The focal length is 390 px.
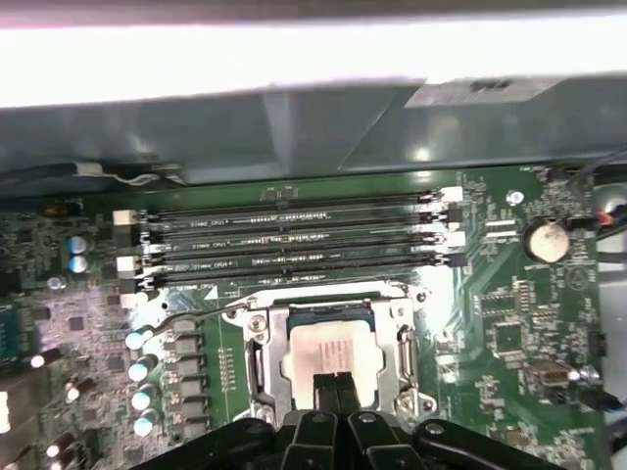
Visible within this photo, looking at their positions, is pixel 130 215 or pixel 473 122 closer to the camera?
pixel 473 122

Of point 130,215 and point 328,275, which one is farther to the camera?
point 328,275

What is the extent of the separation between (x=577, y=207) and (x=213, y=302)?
192mm

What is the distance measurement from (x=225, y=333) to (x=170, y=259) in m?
0.044

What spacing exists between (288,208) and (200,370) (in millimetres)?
90

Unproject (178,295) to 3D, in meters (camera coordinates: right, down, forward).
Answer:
(-0.064, 0.027, 0.188)

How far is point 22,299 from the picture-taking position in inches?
7.23

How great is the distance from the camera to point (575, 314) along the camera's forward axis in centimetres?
20.1

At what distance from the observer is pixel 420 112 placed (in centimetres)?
9.8

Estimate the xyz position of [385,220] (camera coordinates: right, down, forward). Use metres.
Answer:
(0.036, -0.009, 0.191)

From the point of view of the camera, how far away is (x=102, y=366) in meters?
0.187

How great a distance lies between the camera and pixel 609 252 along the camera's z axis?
0.710ft

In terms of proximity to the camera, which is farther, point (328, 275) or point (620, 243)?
point (620, 243)

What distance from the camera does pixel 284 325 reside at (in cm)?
18.4

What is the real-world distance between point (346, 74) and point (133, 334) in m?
0.174

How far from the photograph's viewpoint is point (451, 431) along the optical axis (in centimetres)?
10.6

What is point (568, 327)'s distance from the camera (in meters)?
0.201

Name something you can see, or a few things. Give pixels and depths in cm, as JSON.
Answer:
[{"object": "thin metal lever rod", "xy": [192, 315], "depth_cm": 18.6}, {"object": "coin battery", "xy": [546, 238], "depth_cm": 19.2}, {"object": "grey metal cpu cover", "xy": [403, 343], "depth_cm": 19.0}]
